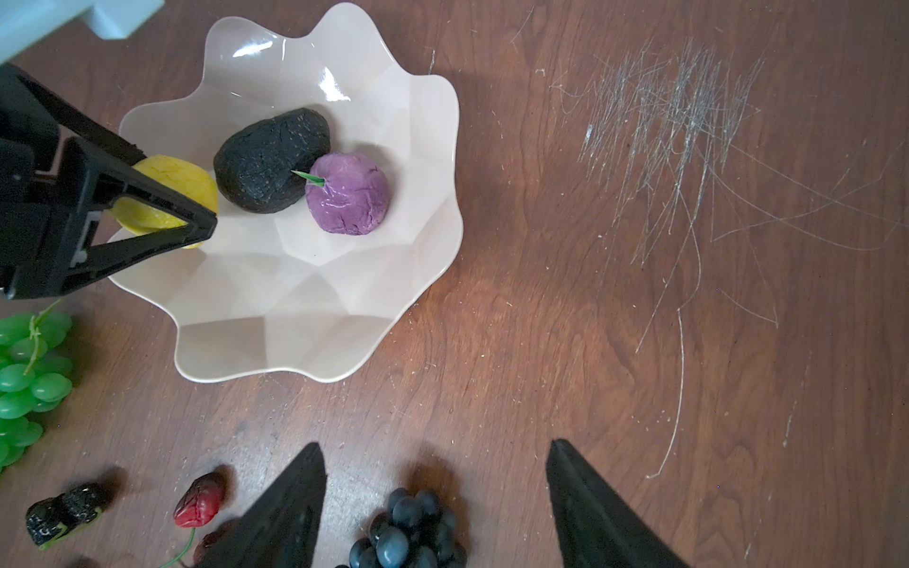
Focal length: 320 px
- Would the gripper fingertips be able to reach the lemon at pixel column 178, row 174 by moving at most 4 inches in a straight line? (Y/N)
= N.
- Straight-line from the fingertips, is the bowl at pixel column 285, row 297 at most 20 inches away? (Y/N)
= Y.
